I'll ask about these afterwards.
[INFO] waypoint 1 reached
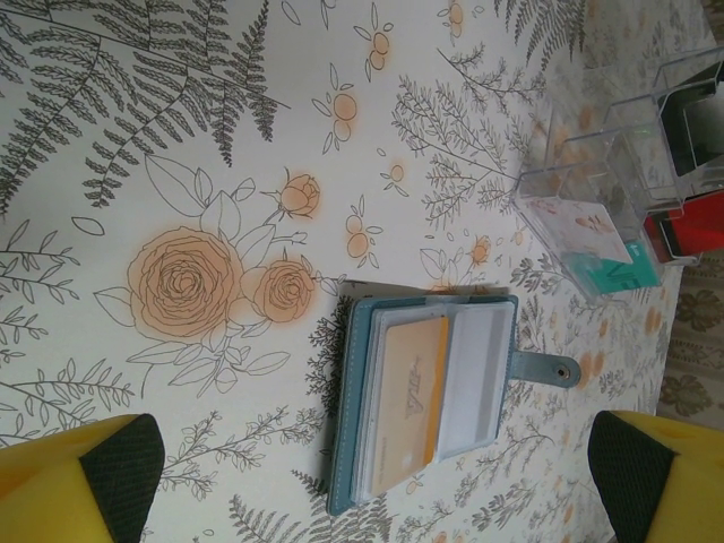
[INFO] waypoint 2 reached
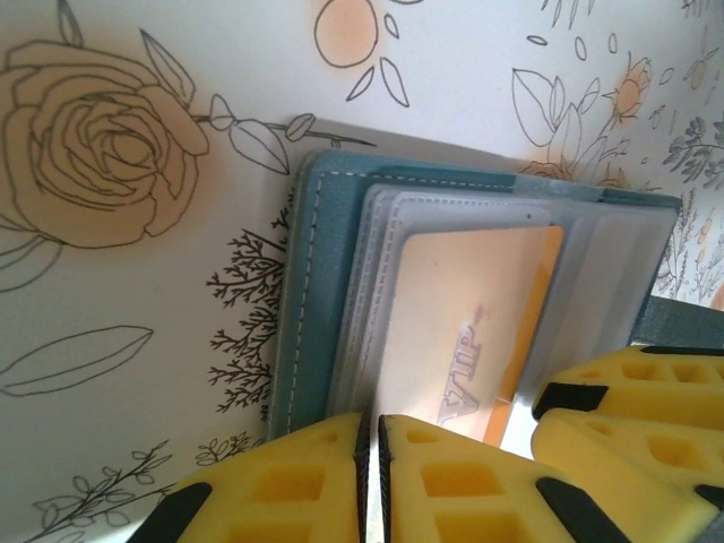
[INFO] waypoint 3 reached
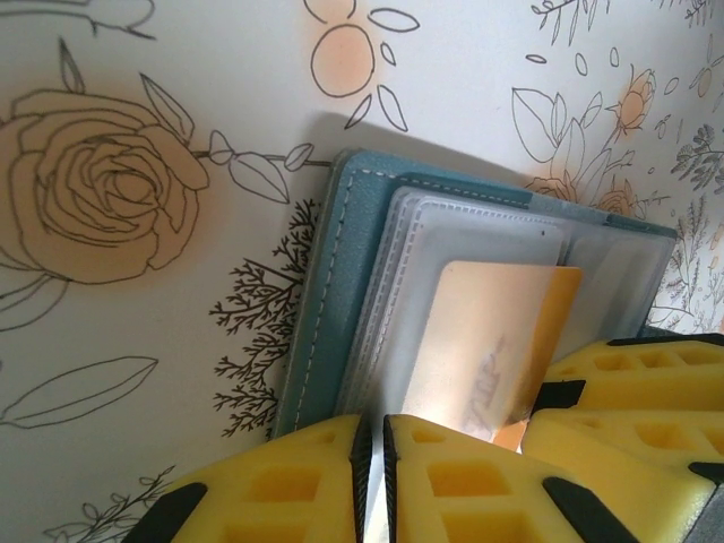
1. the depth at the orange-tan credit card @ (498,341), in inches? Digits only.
4.1
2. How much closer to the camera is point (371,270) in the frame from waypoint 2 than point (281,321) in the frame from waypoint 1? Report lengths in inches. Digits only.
4.1
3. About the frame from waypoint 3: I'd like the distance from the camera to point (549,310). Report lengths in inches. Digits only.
4.4
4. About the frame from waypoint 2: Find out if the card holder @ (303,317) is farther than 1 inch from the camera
Yes
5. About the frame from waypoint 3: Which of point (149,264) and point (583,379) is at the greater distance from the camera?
point (583,379)
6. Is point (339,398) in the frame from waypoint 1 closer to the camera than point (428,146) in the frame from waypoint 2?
No
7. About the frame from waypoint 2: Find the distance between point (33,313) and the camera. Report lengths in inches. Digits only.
2.3
